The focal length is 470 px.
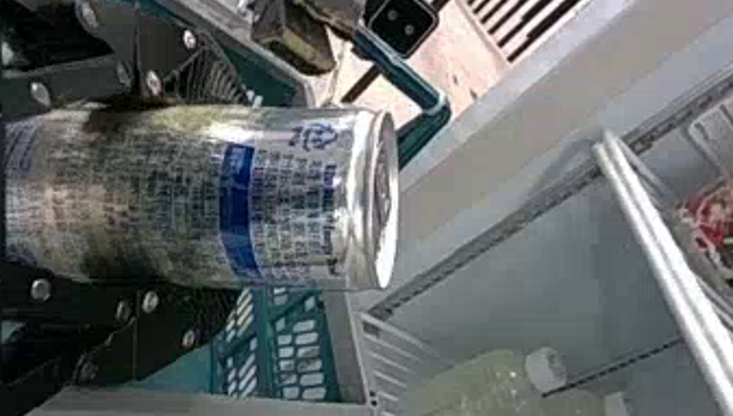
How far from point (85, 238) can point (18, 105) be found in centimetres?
4.8

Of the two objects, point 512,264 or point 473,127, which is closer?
point 473,127

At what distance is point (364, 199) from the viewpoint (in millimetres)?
121

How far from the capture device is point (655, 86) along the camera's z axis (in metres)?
0.29

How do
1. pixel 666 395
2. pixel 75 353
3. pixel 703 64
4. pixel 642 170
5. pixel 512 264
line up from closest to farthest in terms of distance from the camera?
1. pixel 75 353
2. pixel 703 64
3. pixel 642 170
4. pixel 512 264
5. pixel 666 395

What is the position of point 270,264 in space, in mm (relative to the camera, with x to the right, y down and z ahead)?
(-25, 15, 127)

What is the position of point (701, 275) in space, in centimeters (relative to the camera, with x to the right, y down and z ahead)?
(18.7, 3.8, 25.1)

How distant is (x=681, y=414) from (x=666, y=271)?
0.36 metres

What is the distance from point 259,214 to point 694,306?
19.6cm

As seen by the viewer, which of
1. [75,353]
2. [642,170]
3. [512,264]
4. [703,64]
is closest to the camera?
[75,353]

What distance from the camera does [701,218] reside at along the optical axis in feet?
0.83

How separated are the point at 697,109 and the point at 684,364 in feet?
1.05

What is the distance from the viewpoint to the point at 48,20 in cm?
11.0

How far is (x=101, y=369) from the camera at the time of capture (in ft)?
0.39

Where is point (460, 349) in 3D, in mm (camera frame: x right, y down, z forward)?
(103, 155, 516)

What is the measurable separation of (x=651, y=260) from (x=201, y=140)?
216mm

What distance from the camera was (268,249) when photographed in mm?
124

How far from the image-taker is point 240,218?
122 millimetres

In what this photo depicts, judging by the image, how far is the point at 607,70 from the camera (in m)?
0.29

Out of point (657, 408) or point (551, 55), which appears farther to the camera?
point (657, 408)

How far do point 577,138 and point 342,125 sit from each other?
9.90 inches

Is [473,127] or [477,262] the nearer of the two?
[473,127]

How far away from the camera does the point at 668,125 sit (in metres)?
0.31
